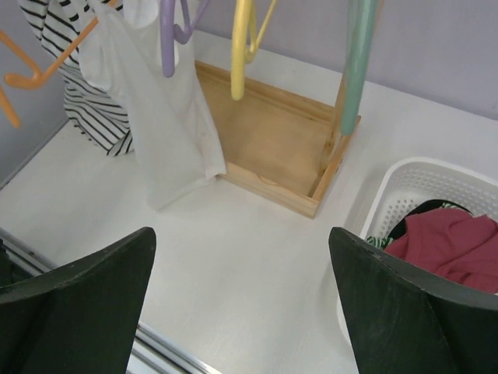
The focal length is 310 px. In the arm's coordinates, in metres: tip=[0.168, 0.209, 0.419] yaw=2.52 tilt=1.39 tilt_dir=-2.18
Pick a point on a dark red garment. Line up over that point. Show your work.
Dark red garment: pixel (450, 243)
Going straight down, the gripper lands at: (260, 325)
Gap right in the image ≈ 0.285 m
Gap up in the image ≈ 0.096 m
Image right, in the arm's axes = (cos(yaw), sin(yaw)) = (cos(2.52), sin(2.52)) = (-0.813, 0.582)
Image up, in the arm's axes = (-sin(yaw), cos(yaw)) = (-0.582, -0.813)
Move = gap right × image right + gap up × image up = 0.285 × (-0.813, 0.582) + 0.096 × (-0.582, -0.813) = (-0.288, 0.088) m
Target = tip + move = (0.168, 0.209) + (-0.288, 0.088) = (-0.120, 0.297) m
Length of the move = √((-0.288)² + 0.088²) = 0.301 m
Lined up to begin with (within 0.02 m)? 0.301 ≥ 0.02, so no
